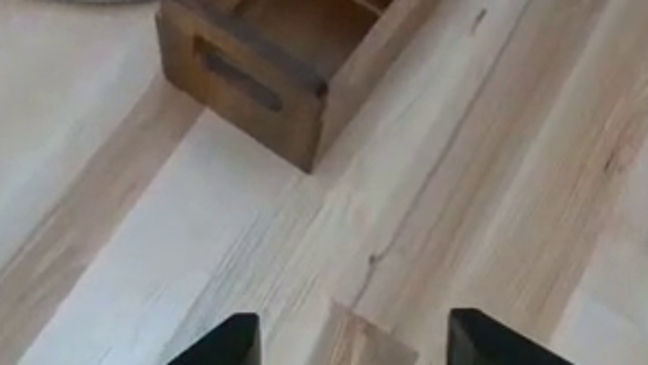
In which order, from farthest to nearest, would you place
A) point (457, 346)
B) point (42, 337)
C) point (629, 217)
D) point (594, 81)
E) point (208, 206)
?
point (594, 81)
point (629, 217)
point (208, 206)
point (42, 337)
point (457, 346)

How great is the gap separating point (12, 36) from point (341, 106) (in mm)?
153

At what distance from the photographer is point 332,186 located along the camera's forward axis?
1.000 ft

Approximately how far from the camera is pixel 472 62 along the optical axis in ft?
1.10

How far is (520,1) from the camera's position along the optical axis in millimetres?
352

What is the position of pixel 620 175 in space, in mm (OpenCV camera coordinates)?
(133, -3, 324)

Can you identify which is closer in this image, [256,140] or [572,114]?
[256,140]

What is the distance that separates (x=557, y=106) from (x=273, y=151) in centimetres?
13.4

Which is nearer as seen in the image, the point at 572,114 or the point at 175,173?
the point at 175,173

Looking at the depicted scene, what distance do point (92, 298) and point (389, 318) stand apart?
119 mm

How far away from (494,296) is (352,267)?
0.06m

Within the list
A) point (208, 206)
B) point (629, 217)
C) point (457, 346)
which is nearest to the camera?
point (457, 346)

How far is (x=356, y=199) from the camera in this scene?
304 millimetres

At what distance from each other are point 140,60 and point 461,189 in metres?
0.15

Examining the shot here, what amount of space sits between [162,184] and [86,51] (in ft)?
0.24

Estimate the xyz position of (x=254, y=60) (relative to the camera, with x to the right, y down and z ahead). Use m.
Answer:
(-0.025, -0.043, 0.254)

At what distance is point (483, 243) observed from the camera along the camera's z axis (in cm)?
30.3

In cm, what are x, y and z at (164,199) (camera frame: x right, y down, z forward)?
(-6.7, 0.8, 29.3)

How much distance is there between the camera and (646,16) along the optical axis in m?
0.36

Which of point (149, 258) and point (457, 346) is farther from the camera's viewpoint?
point (149, 258)

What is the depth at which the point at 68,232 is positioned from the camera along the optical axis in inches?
11.13

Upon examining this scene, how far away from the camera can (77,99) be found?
0.30 metres

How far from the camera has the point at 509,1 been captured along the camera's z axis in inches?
13.85
